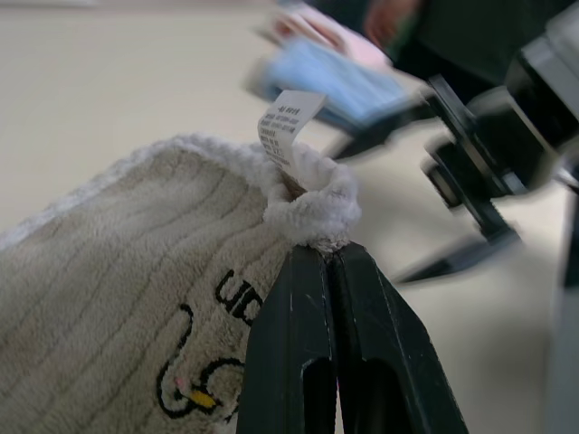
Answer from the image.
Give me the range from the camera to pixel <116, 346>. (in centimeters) Approximately 10.2 centimeters.
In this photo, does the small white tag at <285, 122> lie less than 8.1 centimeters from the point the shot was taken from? No.
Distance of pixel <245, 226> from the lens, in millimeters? Approximately 120 millimeters.
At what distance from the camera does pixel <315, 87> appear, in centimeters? Approximately 38.3 centimeters.
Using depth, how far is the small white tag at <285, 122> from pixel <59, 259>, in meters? Approximately 0.095 meters.
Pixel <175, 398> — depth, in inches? Approximately 3.7 inches.
